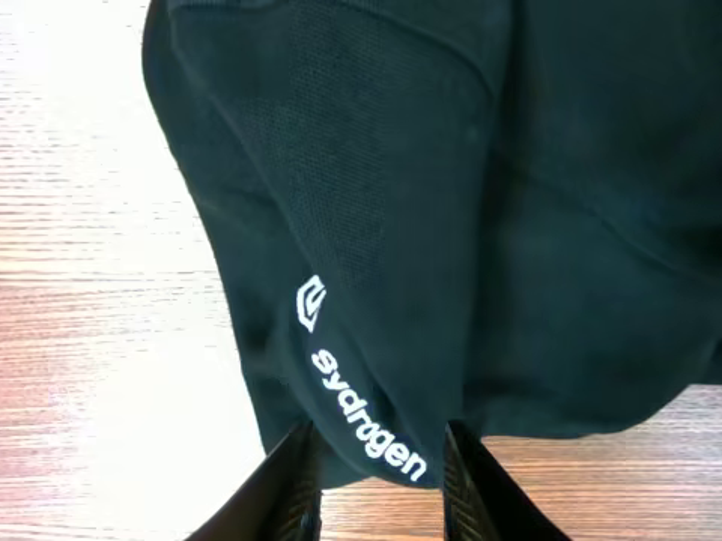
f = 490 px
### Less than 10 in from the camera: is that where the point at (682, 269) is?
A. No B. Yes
B

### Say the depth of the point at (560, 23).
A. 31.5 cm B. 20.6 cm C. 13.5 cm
C

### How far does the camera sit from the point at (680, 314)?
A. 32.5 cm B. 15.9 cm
B

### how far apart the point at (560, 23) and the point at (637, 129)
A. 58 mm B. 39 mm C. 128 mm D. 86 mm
B

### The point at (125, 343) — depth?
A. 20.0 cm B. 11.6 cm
A

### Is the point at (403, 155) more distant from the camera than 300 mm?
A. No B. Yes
A

